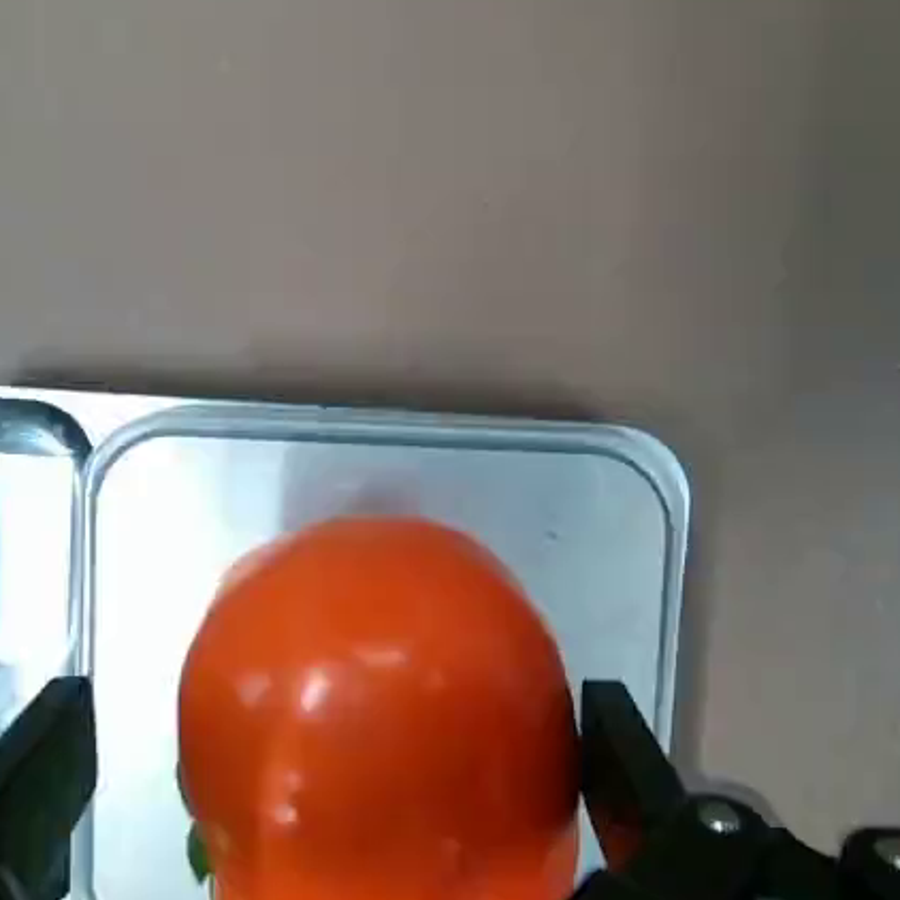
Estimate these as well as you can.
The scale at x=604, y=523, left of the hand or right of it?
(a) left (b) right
b

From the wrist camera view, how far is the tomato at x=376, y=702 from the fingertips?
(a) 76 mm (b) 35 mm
b

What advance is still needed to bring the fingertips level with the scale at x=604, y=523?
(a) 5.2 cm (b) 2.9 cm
a

